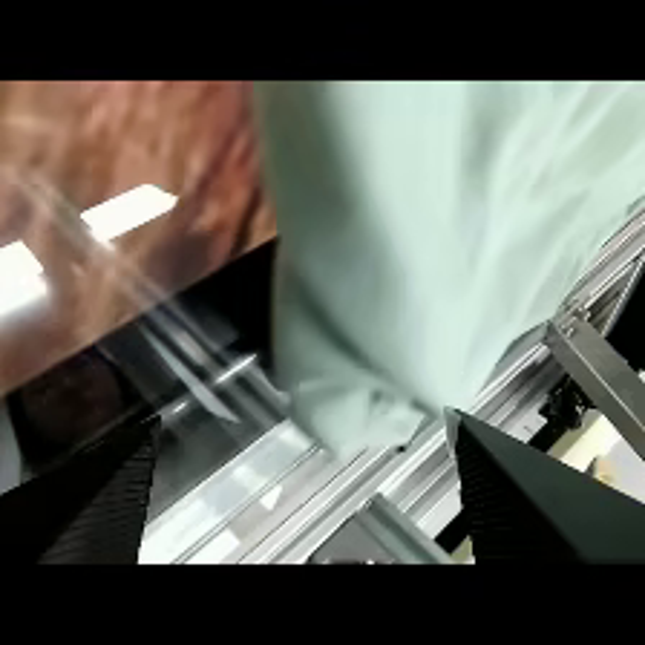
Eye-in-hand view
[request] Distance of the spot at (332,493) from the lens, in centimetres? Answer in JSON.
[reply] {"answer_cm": 35.7}
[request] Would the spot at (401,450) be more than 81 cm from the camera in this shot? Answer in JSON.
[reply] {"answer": false}
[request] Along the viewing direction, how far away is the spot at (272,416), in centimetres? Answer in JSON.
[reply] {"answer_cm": 27.7}
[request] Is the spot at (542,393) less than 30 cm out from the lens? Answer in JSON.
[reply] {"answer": false}
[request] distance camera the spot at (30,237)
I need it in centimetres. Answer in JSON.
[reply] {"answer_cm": 16.6}
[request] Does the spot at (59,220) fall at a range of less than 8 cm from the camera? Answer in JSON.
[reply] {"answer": false}
